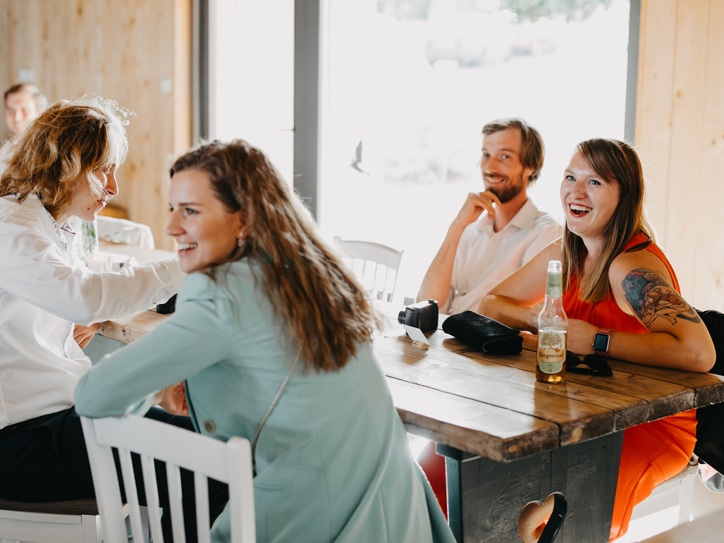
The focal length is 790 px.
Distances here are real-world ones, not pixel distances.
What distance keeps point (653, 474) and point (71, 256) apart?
1.46m

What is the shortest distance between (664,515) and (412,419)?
4.91 feet

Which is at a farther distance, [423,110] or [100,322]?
[423,110]

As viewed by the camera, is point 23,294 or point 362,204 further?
point 362,204

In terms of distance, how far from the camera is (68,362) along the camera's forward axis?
1.77 metres

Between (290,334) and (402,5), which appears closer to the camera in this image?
(290,334)

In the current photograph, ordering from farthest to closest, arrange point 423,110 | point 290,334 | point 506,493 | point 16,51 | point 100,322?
point 16,51 → point 423,110 → point 100,322 → point 506,493 → point 290,334

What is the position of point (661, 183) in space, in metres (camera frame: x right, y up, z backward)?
(1.32, 0.39, -3.50)

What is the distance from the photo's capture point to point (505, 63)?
167 inches

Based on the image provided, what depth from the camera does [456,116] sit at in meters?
4.53

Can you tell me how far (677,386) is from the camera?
1568 mm

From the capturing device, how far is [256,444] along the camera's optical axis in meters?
1.24

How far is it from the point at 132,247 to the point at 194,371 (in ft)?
7.24

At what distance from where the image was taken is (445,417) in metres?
1.38

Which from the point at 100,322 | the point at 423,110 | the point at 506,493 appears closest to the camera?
the point at 506,493

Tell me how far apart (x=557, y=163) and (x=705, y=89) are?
84cm

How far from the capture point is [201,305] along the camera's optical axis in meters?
1.19

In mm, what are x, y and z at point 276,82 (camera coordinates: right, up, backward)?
(-559, 1240, -5139)

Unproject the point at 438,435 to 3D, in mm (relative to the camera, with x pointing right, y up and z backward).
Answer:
(134, -286, -1375)

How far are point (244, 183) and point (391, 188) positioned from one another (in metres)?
3.63

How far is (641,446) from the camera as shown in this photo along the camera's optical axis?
1.82m

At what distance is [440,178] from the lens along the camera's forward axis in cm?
462

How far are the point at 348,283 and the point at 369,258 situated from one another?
5.32 feet
